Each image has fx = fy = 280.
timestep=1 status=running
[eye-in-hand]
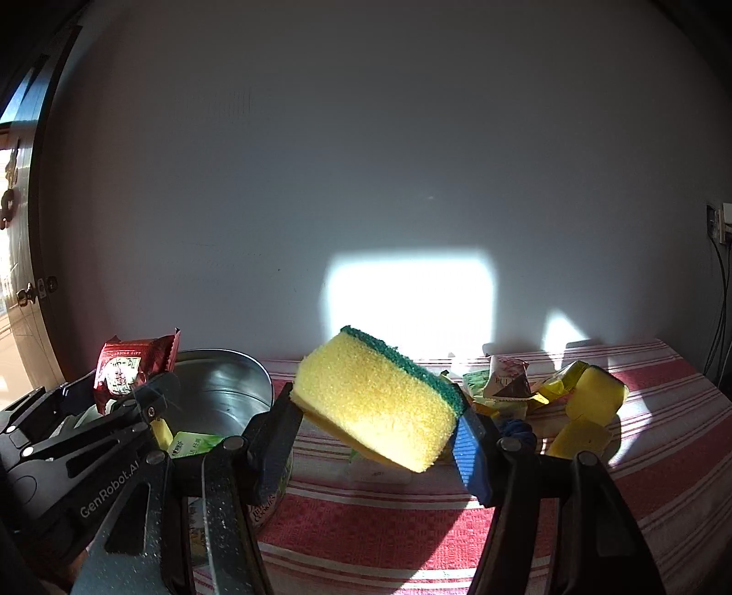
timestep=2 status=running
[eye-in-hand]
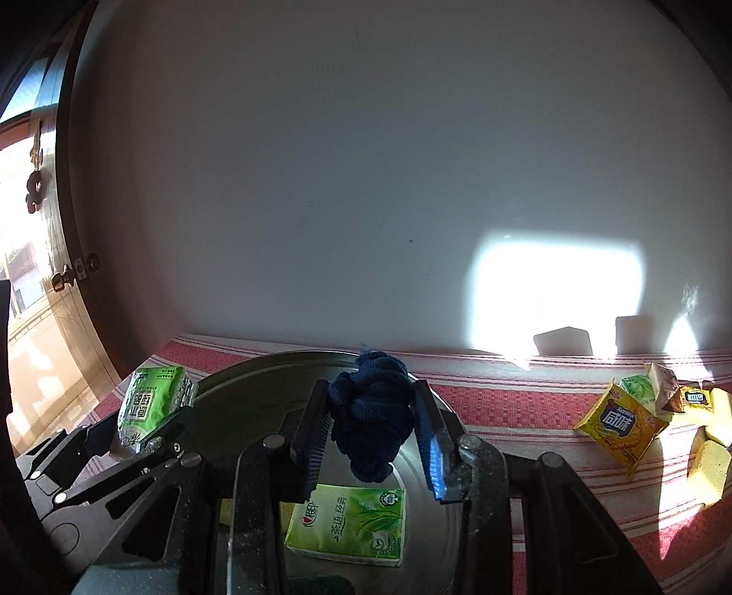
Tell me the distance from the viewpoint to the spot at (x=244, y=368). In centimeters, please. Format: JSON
{"value_cm": 24.7}
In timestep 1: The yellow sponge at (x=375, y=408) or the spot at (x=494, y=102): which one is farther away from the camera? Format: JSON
{"value": "spot at (x=494, y=102)"}
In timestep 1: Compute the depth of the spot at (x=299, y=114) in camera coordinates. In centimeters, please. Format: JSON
{"value_cm": 29.4}
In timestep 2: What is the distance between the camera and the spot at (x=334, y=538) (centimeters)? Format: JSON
{"value_cm": 12.7}
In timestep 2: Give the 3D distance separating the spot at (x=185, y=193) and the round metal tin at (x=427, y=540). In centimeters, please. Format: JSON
{"value_cm": 51.4}
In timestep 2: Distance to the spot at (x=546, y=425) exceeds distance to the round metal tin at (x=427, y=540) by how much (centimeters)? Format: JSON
{"value_cm": 6.6}
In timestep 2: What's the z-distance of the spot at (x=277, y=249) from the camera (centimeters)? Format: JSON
{"value_cm": 34.7}
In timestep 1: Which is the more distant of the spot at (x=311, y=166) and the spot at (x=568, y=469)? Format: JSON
{"value": "spot at (x=311, y=166)"}
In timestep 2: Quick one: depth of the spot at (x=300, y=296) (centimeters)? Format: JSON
{"value_cm": 37.1}
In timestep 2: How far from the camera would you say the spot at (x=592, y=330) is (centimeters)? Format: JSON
{"value_cm": 26.8}
